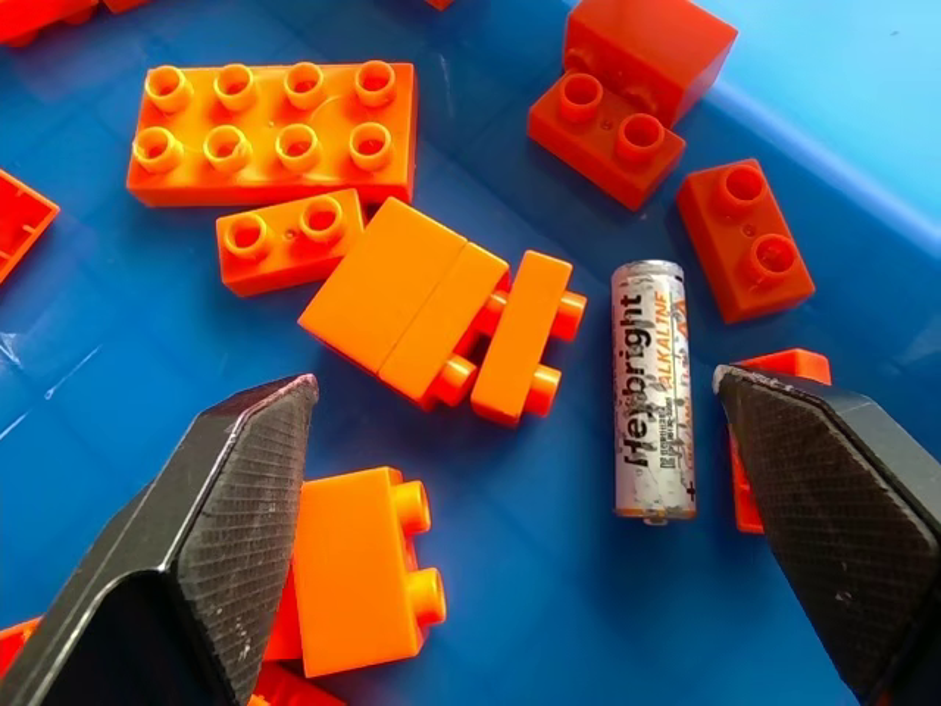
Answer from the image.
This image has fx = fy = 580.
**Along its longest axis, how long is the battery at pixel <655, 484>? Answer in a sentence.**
In the real world, the longest dimension of the battery at pixel <655, 484> is about 0.049 m.

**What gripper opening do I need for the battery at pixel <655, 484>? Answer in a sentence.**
The width of the battery at pixel <655, 484> is 0.013 m.

